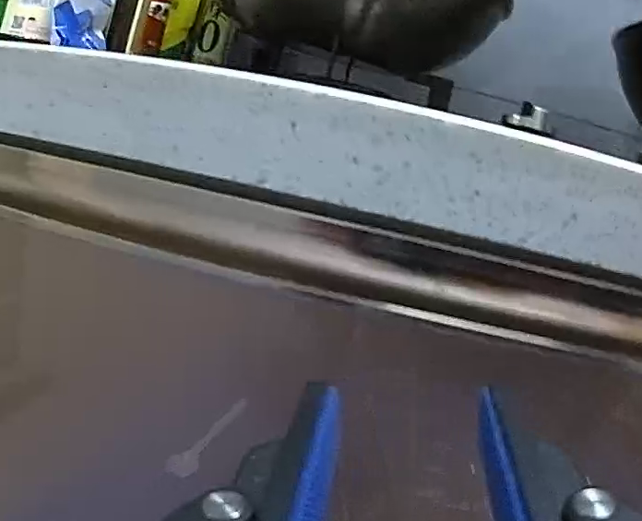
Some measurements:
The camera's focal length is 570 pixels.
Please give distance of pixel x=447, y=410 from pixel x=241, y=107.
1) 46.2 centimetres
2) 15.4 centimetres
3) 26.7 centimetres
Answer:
2
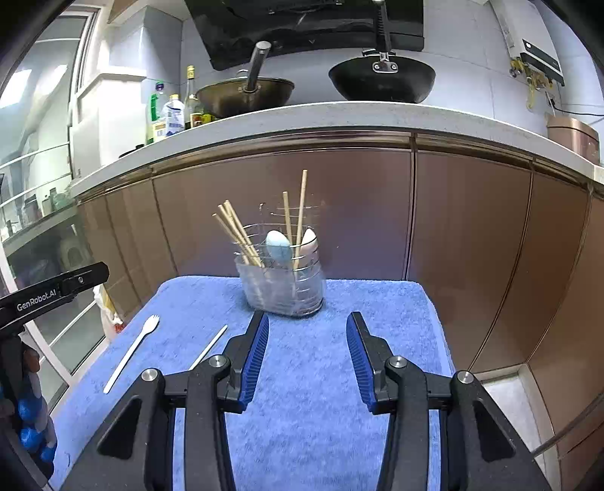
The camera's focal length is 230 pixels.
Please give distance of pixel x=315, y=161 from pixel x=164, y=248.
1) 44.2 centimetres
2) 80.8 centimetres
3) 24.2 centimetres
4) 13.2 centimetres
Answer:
1
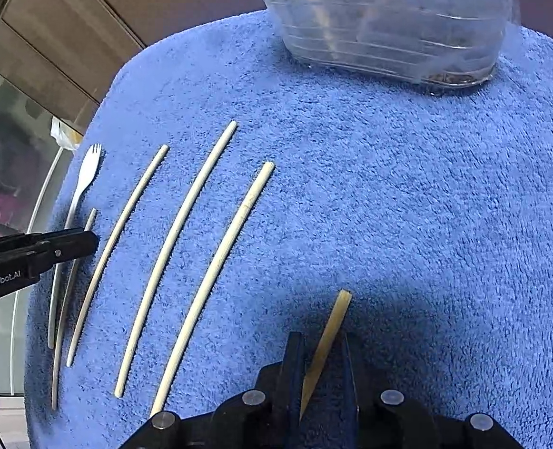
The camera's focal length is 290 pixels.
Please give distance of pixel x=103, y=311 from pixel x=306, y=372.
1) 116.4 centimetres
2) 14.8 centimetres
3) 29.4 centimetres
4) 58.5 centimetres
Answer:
2
